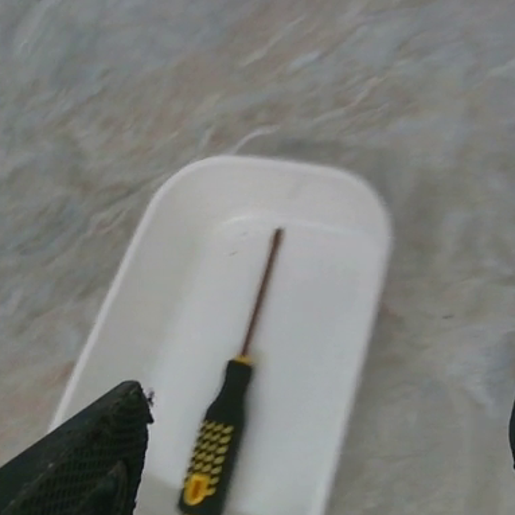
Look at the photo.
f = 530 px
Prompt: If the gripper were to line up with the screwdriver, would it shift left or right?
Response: Left.

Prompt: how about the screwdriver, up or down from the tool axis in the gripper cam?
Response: Down.

